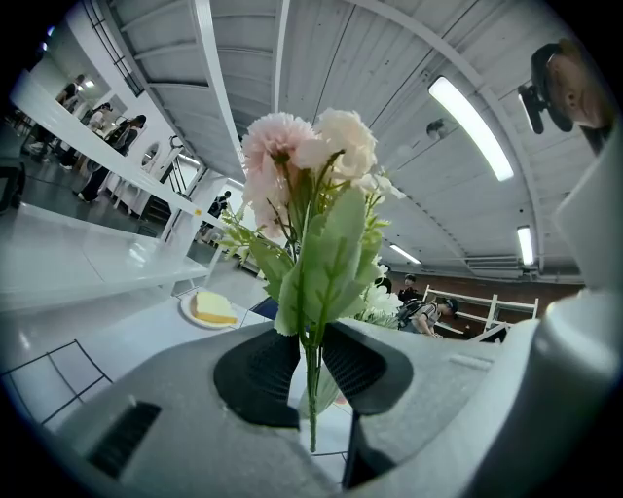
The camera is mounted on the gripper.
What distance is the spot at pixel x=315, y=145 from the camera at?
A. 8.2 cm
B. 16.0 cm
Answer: A
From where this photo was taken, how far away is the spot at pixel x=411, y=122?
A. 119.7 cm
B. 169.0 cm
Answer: A
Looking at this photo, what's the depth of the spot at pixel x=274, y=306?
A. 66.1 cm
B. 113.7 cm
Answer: A
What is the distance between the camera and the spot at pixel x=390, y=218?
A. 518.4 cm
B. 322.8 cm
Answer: B
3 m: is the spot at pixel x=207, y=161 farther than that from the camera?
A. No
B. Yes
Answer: A
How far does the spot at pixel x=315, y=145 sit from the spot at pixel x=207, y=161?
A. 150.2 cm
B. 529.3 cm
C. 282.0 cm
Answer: A
